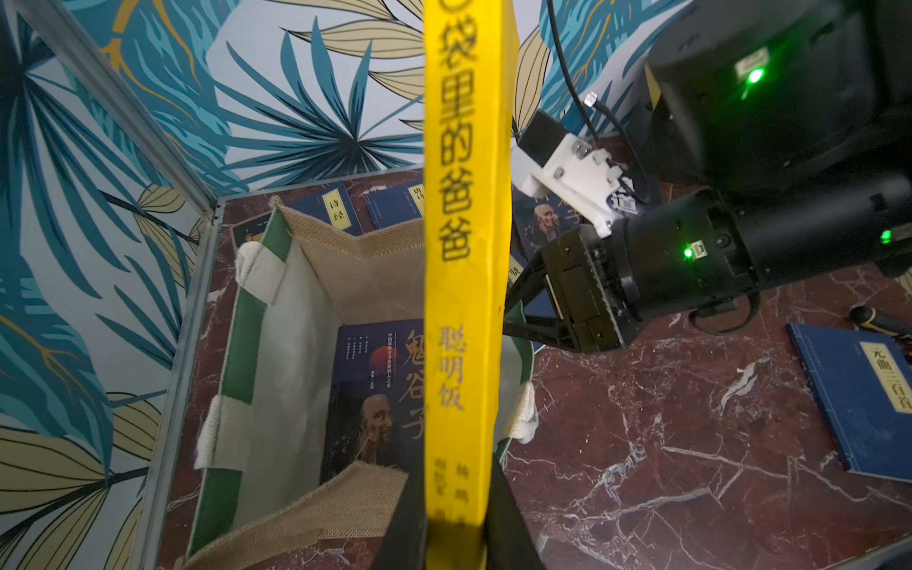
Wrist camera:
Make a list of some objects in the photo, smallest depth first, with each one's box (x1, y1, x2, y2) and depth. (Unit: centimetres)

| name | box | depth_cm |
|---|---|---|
| fabric storage bag | [183, 201, 537, 569] | 23.3 |
| dark blue book | [321, 319, 425, 482] | 38.5 |
| dark blue book | [231, 211, 272, 250] | 56.0 |
| dark blue book | [288, 182, 363, 236] | 56.8 |
| dark blue book | [365, 183, 424, 229] | 59.6 |

